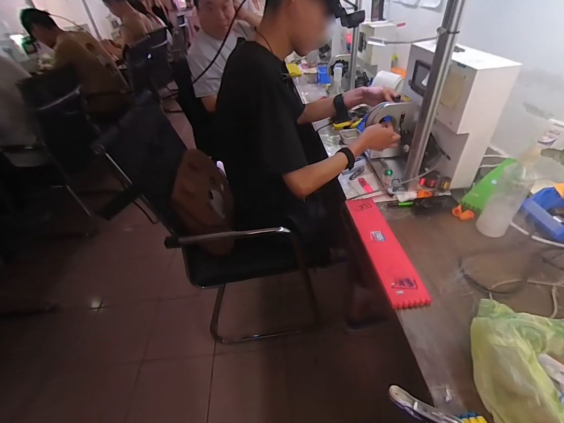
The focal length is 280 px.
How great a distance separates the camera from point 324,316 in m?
1.20

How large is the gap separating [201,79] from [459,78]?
107.1 cm

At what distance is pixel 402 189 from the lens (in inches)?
32.64

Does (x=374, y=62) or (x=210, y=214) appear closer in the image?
(x=210, y=214)

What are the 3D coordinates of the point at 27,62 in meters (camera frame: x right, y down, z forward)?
(-1.655, -0.967, 1.828)

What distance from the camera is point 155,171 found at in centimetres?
77.1

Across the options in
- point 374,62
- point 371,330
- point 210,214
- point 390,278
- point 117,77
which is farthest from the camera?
point 117,77

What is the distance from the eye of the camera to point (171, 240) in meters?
0.80

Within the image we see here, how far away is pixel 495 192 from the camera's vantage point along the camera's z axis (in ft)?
2.18

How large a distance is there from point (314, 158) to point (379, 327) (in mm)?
812

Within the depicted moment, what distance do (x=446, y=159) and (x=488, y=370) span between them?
57.4cm

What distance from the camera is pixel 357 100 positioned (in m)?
1.00

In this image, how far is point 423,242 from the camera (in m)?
0.70

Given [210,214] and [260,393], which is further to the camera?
[260,393]

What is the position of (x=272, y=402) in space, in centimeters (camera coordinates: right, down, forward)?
(-3.7, 74.9, 110.5)

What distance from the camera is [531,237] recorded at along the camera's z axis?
66.7 cm

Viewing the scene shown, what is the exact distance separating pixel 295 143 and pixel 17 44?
2.21 m

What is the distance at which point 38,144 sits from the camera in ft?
3.96

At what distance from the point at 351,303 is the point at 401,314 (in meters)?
0.68

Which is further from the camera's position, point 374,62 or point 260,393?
point 374,62

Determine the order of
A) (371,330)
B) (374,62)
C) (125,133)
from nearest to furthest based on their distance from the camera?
1. (125,133)
2. (371,330)
3. (374,62)

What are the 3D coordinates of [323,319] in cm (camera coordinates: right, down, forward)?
(17.8, 46.1, 120.0)

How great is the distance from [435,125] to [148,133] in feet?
2.77
